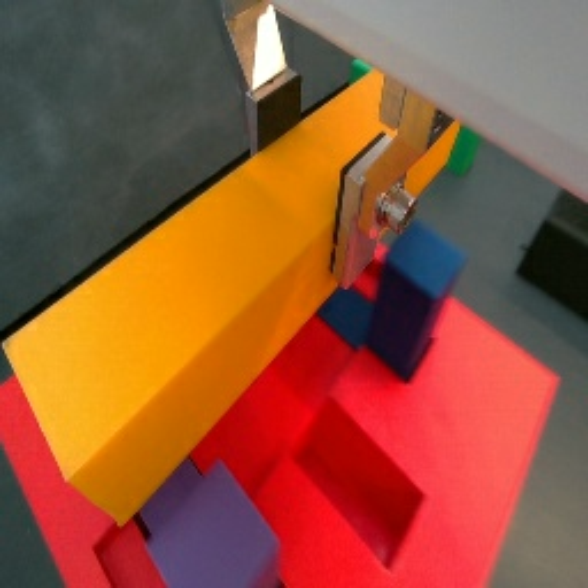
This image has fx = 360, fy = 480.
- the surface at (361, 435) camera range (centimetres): 19
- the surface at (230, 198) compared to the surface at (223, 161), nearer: surface at (230, 198)
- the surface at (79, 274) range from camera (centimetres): 31
